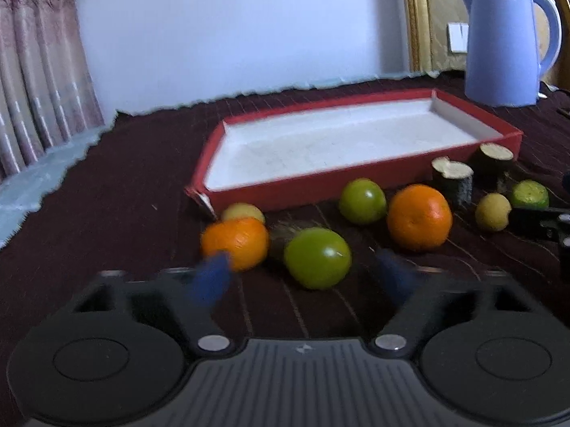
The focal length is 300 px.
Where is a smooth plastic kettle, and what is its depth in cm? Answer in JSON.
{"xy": [504, 71], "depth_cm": 40.3}
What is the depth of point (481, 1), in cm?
38.4
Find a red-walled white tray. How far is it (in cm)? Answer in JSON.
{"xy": [298, 154], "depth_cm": 34.6}
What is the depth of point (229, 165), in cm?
34.4
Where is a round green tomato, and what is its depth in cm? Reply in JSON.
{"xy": [318, 256], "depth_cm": 15.3}
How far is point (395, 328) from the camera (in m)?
0.066
